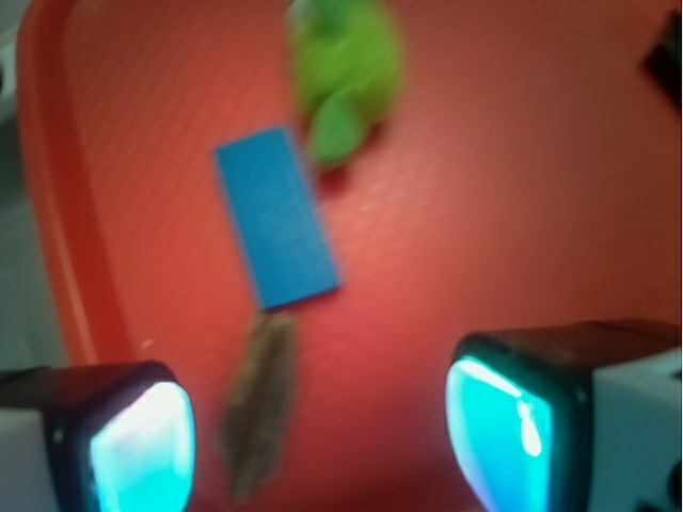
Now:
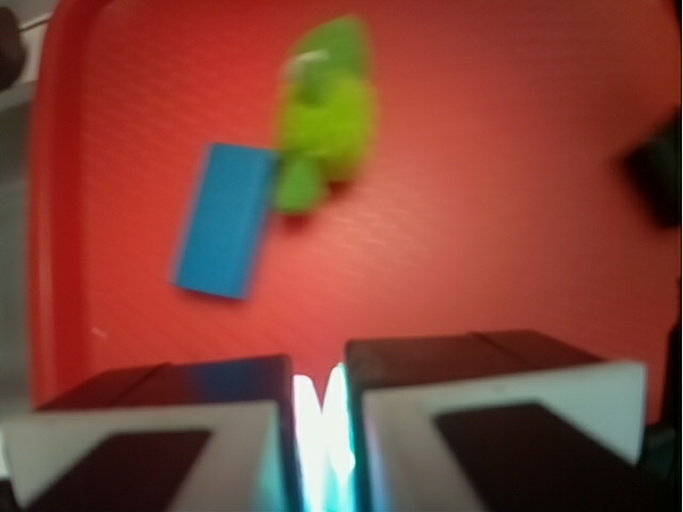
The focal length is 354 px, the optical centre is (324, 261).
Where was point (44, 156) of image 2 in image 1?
[41, 166]
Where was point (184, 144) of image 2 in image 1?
[194, 123]
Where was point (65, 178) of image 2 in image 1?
[70, 187]
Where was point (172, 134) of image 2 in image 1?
[179, 116]
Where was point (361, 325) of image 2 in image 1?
[441, 282]
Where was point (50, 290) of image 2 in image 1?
[81, 315]
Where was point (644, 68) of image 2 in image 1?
out of view
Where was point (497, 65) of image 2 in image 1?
out of view
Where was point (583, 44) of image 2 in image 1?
out of view
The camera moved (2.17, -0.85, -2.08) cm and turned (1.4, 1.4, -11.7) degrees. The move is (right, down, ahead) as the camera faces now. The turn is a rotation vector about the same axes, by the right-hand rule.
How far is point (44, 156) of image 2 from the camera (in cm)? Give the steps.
Same point in image 1: (41, 166)
Lens distortion: too large to triangulate
Depth by eye ~ 14.6 cm
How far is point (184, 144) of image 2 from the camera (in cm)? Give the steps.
Same point in image 1: (194, 123)
Lens distortion: small
Corrected for the turn = (194, 123) rotated by (-1.4, -1.4, 11.7) degrees = (215, 108)
Shift in y = 108 - 144 = -36 px
Pixels from centre = 108 - 261 = -153 px
Depth = (focal length * move down - pixels from centre * move ahead) / shift = (354 * (-0.85) - (-153) * (-2.08)) / (-36) = (-300.9 - 318.24) / (-36) = -619.14 / (-36) = 17.2 cm
